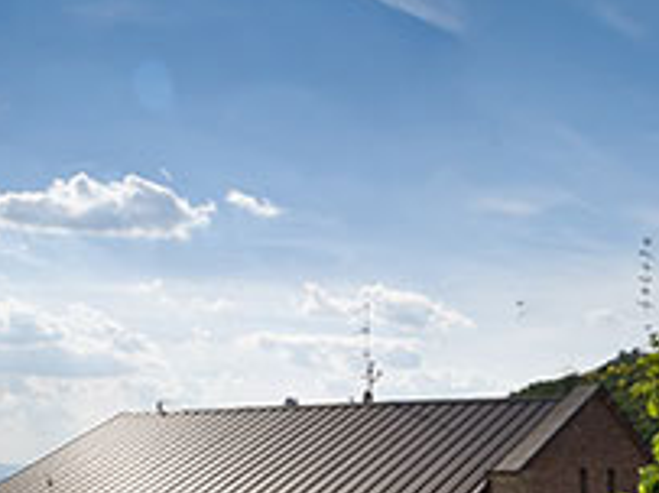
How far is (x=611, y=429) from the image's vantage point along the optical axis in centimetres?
2372

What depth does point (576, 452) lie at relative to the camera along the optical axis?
22.5m

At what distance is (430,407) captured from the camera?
86.0 ft

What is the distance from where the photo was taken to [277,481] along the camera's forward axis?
2493cm

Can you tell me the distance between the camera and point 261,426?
95.2 ft

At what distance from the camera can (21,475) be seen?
102ft

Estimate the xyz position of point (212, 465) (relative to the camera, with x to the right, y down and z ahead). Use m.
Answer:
(-2.53, 4.87, 27.27)

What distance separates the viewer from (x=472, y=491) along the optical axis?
2128cm

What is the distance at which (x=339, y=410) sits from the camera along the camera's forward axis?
28.2 meters

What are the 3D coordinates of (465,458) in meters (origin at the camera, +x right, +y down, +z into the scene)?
(2.60, 4.02, 22.91)

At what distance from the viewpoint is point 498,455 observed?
2247cm

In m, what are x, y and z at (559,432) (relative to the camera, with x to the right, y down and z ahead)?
(4.18, 3.38, 21.86)
